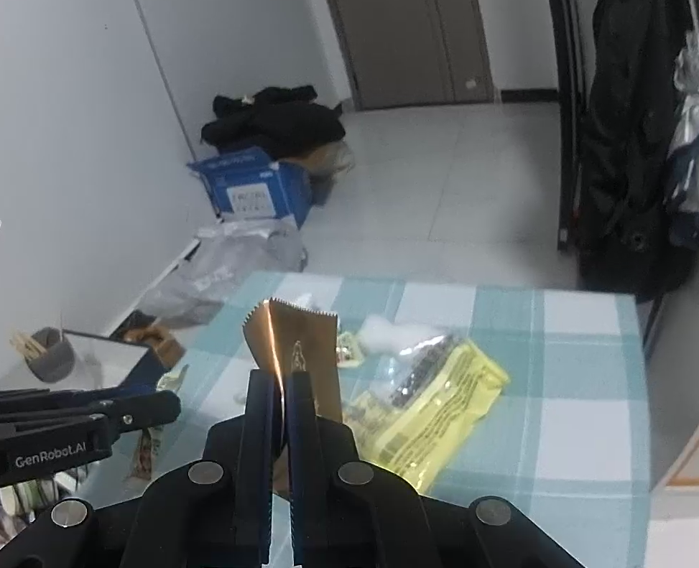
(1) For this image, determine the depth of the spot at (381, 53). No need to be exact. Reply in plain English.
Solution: That's 2245 mm.
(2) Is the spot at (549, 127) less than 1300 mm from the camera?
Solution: Nope
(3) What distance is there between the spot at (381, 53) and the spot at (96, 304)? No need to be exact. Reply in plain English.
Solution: Looks like 2007 mm.
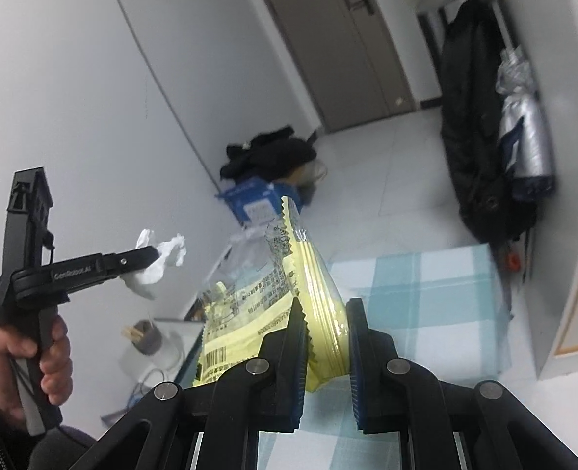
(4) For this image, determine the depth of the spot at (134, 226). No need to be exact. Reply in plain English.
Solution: That's 1071 mm.
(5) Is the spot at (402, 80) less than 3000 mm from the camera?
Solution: Yep
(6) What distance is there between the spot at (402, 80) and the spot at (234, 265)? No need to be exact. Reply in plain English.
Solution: Looks like 1875 mm.
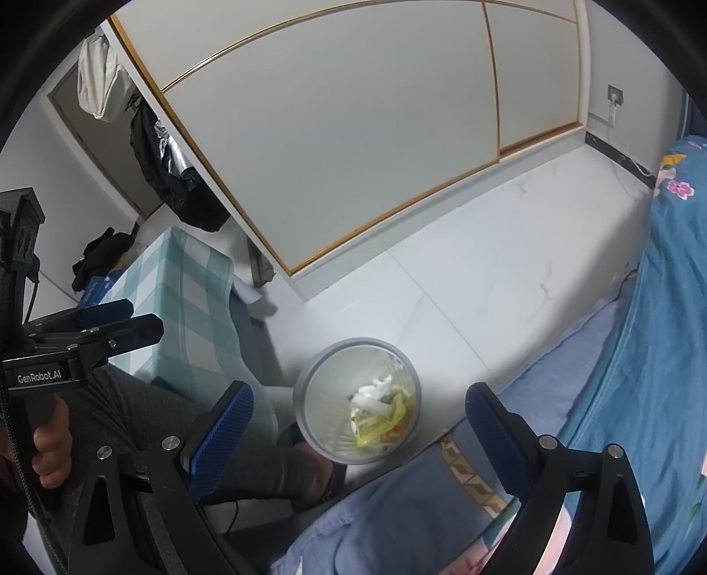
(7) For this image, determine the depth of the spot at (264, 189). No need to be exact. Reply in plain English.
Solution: That's 522 mm.
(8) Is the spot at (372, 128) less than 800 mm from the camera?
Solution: Yep
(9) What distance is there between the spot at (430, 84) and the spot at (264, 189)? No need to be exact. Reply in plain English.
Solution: Looks like 470 mm.
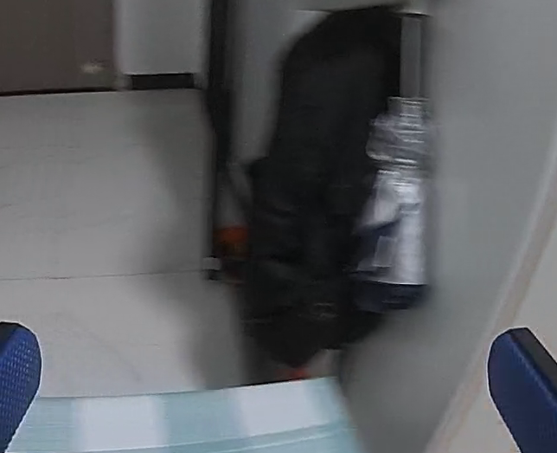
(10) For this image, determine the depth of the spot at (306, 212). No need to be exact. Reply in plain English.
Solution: That's 571 mm.
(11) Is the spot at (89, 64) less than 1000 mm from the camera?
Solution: Nope
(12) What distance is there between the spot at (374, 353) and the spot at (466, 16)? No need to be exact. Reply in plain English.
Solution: Looks like 448 mm.
